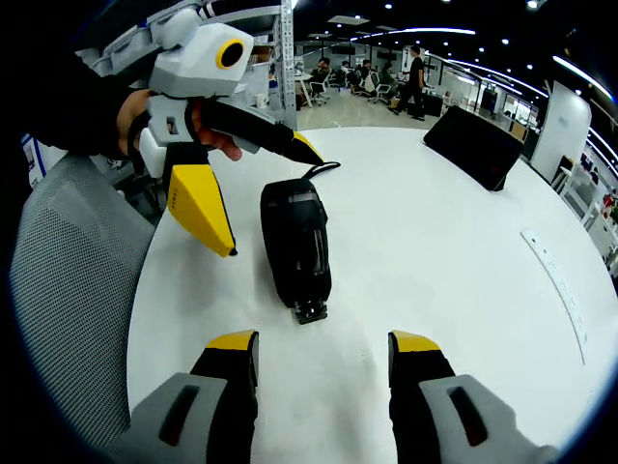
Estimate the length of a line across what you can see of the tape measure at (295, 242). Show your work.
Physical size ≈ 10.5 cm
Edges: (291, 308), (300, 177)
Size in pixels = √((300 − 291)² + (308 − 177)²) = 131 px
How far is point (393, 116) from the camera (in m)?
3.07
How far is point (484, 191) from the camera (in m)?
0.29
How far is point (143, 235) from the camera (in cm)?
23.1
